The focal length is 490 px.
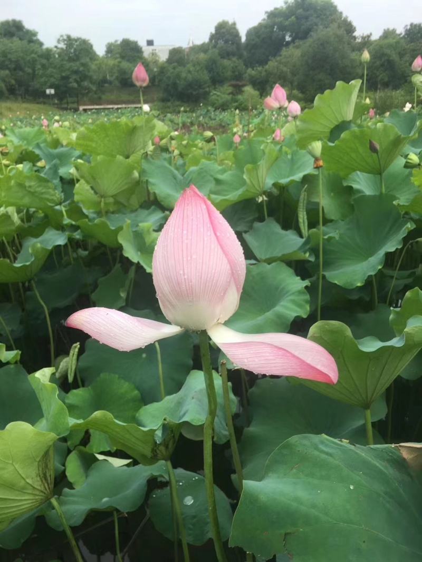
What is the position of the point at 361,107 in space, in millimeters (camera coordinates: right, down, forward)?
(434, -502, 1421)

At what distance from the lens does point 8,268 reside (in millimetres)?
1010

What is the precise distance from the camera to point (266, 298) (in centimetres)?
87

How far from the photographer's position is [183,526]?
2.00ft

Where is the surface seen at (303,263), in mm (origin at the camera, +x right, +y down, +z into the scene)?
(209, -41, 1113)

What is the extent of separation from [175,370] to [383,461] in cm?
48

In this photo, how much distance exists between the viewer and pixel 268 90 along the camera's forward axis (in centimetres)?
1738

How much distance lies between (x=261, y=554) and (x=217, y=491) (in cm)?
32

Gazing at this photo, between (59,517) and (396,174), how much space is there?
962 mm

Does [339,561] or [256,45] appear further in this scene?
[256,45]

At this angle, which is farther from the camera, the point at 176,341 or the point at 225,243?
the point at 176,341

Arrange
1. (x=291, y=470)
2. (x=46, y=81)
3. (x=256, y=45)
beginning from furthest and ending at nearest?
(x=256, y=45) > (x=46, y=81) > (x=291, y=470)

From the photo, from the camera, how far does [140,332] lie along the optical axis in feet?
1.33

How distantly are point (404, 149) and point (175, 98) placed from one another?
2535cm

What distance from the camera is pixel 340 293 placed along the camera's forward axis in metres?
0.94

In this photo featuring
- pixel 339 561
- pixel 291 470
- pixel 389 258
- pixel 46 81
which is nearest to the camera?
pixel 339 561

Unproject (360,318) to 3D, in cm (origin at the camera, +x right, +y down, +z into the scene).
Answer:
(26, 7, 85)

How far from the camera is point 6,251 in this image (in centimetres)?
144

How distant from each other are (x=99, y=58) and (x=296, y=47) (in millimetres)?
15028

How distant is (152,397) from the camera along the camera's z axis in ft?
2.82

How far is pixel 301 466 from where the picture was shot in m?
0.43

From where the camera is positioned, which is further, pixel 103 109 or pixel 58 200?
pixel 103 109

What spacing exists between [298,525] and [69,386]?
0.79 meters
